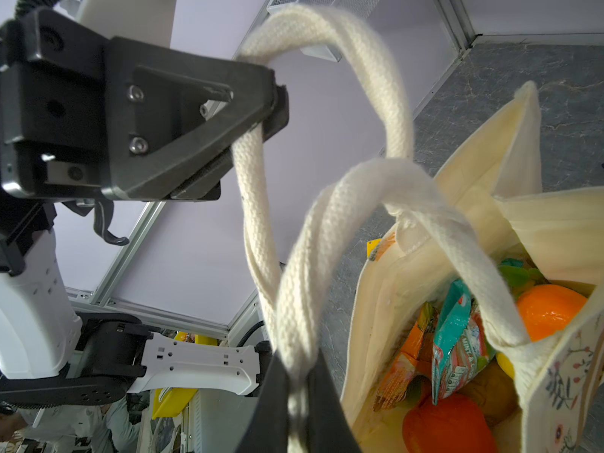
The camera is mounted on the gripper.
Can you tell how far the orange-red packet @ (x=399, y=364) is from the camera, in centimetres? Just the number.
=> 28.4
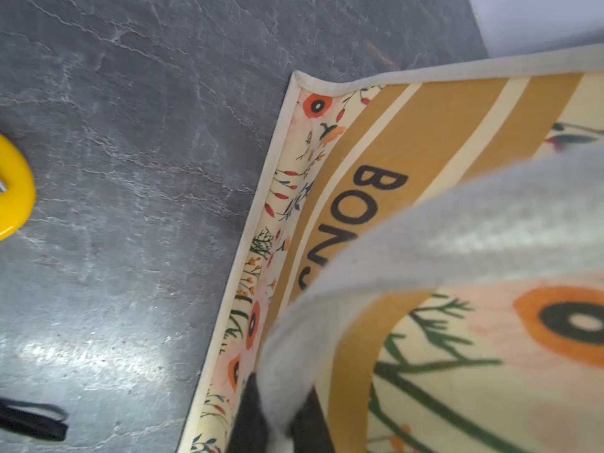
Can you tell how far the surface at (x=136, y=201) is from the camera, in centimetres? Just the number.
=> 17.8
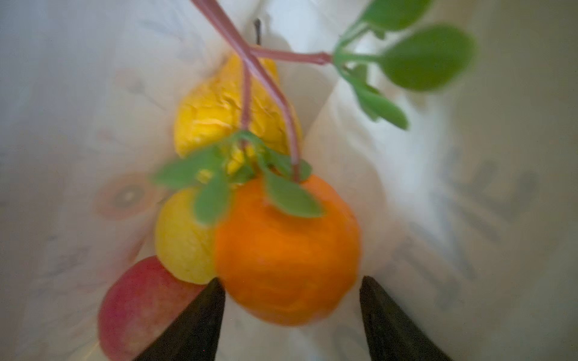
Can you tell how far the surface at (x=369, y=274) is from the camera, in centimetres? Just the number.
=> 9.9
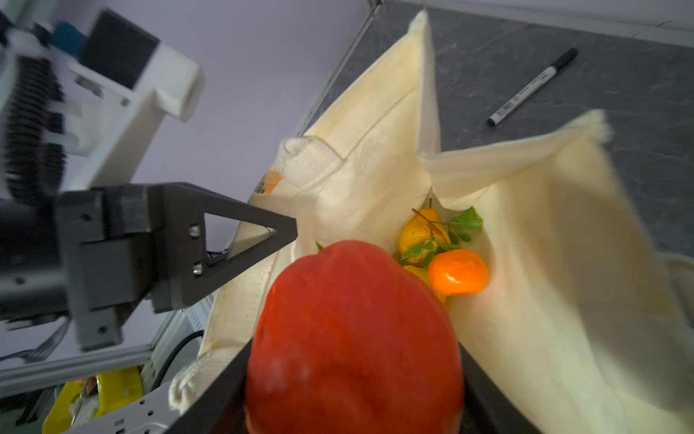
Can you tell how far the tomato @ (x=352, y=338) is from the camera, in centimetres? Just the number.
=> 6.4
